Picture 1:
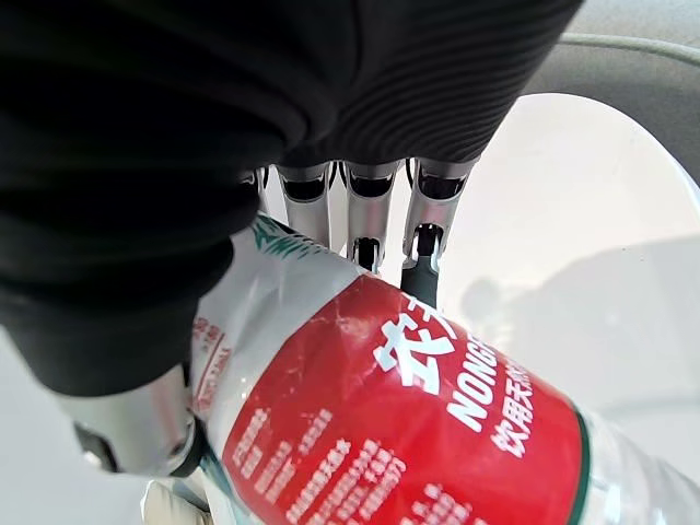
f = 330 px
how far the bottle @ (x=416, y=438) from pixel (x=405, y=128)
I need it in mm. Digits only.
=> 65
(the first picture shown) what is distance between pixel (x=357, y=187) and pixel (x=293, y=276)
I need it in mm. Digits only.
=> 56
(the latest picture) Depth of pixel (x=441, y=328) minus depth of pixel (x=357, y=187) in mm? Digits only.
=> -43
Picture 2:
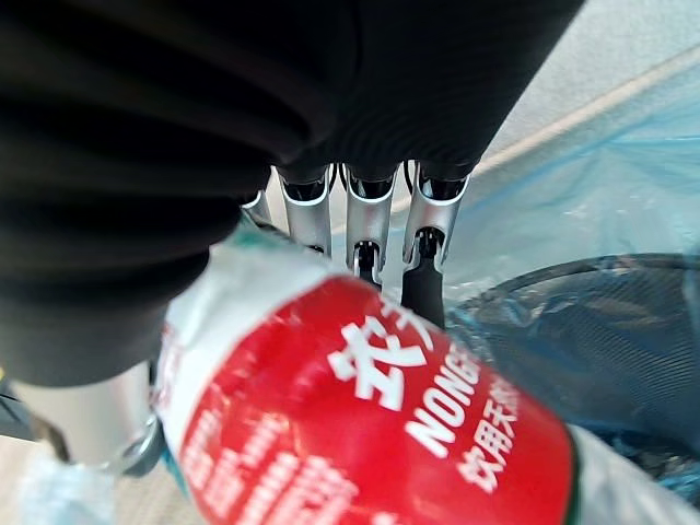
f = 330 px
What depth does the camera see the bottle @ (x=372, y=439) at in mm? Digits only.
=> 66
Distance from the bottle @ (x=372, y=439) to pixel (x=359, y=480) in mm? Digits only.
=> 7
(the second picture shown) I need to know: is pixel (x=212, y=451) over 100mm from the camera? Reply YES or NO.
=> NO
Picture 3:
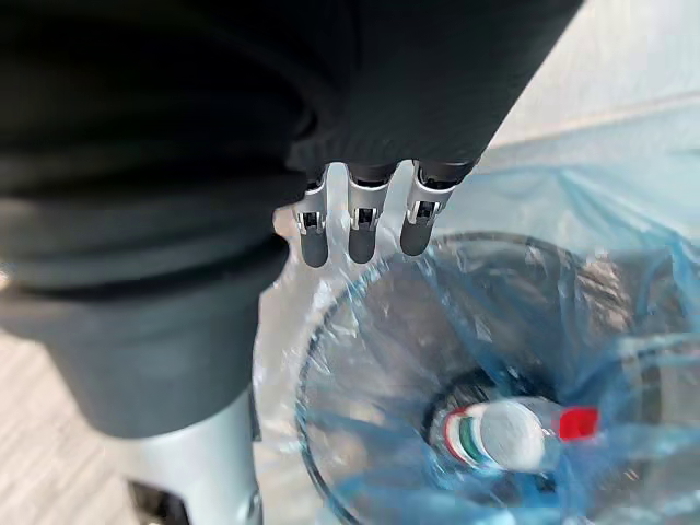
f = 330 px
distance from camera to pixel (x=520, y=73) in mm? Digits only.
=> 62
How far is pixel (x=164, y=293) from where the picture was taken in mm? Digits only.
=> 54
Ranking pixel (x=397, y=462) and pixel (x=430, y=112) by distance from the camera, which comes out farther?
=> pixel (x=397, y=462)
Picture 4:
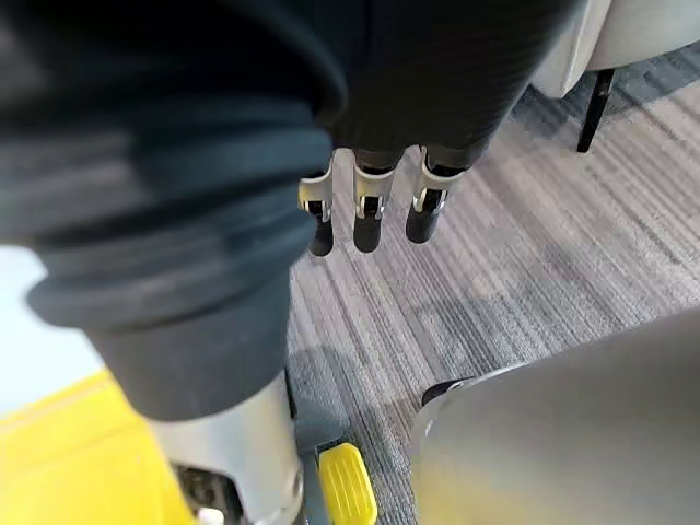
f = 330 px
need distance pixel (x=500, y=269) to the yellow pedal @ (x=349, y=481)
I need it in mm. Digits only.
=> 424
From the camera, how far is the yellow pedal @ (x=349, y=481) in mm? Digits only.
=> 514
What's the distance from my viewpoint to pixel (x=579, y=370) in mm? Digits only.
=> 79
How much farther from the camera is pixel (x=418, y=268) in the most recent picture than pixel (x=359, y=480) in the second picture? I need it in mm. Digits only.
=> 567
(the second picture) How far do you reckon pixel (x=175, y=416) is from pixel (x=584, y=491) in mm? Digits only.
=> 89
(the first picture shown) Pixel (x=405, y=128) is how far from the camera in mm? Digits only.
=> 71
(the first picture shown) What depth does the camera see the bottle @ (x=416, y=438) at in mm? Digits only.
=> 68
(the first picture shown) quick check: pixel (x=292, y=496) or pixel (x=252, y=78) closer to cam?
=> pixel (x=252, y=78)
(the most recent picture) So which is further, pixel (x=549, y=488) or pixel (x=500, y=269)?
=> pixel (x=500, y=269)
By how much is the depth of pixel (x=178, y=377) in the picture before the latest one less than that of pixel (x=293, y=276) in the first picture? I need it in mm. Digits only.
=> 25
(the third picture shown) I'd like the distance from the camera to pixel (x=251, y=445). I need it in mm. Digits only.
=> 81
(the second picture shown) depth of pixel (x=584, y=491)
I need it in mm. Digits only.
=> 68
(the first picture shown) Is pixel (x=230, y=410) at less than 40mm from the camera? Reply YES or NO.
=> NO
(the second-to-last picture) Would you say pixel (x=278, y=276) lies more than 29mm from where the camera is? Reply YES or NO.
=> YES
